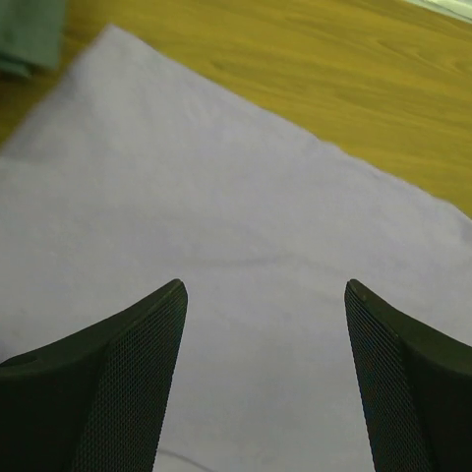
Question: how far left or right do the fingers have to go to be in line with the cloth at (145, 177)
Round it.
Answer: 4 inches to the left

Question: If the gripper moves 10 inches in the direction it points, is it still short of the cloth at (145, 177), or not?
Answer: no

